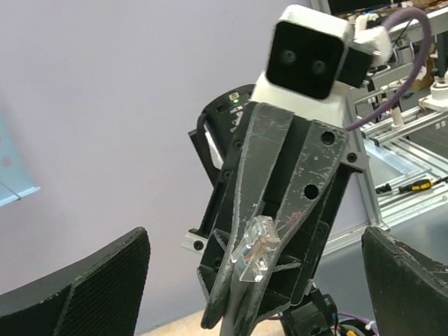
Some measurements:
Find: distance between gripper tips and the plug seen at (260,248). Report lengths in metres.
approximately 0.02 m
